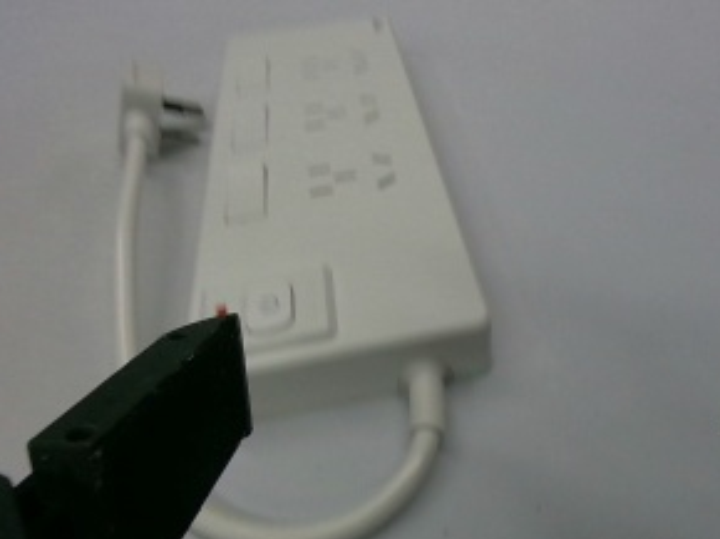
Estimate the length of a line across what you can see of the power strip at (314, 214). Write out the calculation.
Real size ≈ 8.4 cm
Edges: (202, 236), (446, 190)
Size in the image = √((446 − 202)² + (236 − 190)²) = 248 px
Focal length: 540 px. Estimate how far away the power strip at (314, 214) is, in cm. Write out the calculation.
Depth = focal length × real size / size in the image = 540 × 8.4 / 248 = 18.3 cm
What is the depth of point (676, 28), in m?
0.315
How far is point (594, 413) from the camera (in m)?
0.158
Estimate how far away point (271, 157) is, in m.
0.206
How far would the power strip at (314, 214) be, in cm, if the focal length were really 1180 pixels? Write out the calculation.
Depth = focal length × real size / size in the image = 1180 × 8.4 / 248 = 40.0 cm
